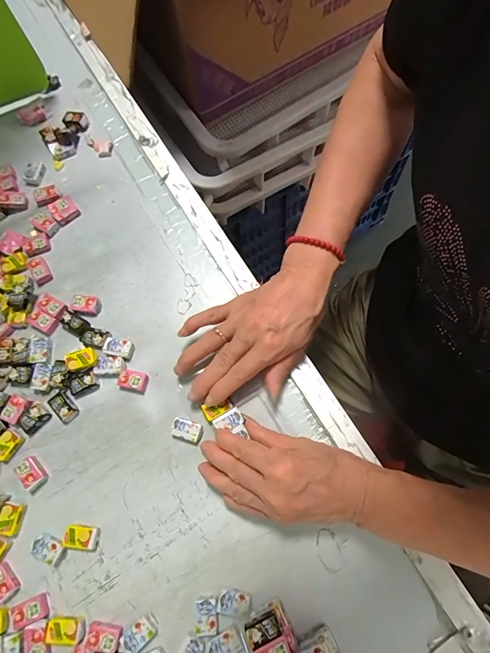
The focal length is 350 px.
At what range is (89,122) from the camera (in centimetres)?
46.5

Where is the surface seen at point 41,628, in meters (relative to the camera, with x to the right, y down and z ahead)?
(-0.162, 0.243, 0.274)

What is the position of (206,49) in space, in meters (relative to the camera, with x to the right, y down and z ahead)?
(-0.048, -0.365, 0.502)

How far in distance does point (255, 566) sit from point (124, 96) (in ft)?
1.81

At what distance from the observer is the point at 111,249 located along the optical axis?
399mm

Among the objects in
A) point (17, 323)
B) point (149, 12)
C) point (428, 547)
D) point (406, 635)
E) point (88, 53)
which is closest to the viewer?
point (428, 547)

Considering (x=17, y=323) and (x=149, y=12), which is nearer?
(x=17, y=323)

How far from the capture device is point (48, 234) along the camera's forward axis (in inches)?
16.06

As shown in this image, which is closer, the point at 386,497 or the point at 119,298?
the point at 386,497

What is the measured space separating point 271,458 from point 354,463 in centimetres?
6.7

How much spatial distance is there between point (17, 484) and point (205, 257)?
27.8cm

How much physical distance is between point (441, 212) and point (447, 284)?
50mm

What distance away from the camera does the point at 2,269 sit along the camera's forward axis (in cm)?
39.5

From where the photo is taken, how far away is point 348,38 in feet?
2.02

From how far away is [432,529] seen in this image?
0.22 m

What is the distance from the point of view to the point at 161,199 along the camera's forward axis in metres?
0.42

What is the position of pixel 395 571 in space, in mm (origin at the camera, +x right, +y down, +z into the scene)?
(126, 205, 268)

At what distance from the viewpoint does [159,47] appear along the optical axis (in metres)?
0.47

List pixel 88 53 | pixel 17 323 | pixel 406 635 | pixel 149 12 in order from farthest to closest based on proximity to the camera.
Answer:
pixel 88 53 → pixel 149 12 → pixel 17 323 → pixel 406 635

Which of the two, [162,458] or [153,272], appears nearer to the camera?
[162,458]

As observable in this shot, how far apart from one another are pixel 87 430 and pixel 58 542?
0.10 m

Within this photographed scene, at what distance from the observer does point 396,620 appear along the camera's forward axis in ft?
0.84

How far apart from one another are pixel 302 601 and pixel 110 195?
1.474ft
